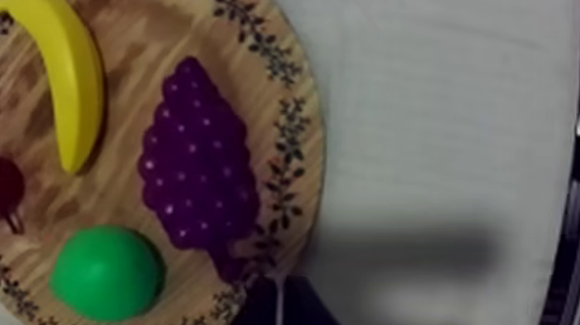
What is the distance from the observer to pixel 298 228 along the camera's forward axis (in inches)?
12.01

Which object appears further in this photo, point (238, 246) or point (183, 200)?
point (238, 246)

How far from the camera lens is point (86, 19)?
1.093 ft

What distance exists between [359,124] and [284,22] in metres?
0.08

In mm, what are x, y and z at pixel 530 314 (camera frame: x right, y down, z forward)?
(168, 102, 297)

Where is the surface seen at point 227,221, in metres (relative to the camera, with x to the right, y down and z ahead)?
(-0.036, 0.033, 0.276)

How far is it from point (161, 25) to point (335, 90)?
12.9 cm

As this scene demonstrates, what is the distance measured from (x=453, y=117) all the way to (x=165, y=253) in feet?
0.70

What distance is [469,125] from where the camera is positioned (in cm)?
29.8

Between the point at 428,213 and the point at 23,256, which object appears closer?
the point at 428,213

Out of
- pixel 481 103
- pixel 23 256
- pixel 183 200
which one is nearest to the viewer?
pixel 183 200

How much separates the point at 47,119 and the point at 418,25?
27.9cm

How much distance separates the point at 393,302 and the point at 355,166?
94 mm

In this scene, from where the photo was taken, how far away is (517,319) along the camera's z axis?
0.977 feet

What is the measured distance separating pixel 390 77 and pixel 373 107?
2.3 cm

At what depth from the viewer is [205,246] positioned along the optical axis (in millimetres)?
280

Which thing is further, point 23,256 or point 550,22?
point 23,256

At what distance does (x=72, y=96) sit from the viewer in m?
0.30

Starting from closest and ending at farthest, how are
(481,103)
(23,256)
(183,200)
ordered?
(183,200) → (481,103) → (23,256)

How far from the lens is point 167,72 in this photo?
32.7 centimetres

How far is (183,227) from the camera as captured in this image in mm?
276

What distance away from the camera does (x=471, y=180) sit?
11.78 inches

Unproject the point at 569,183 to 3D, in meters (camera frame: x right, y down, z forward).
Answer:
(0.189, 0.011, 0.289)
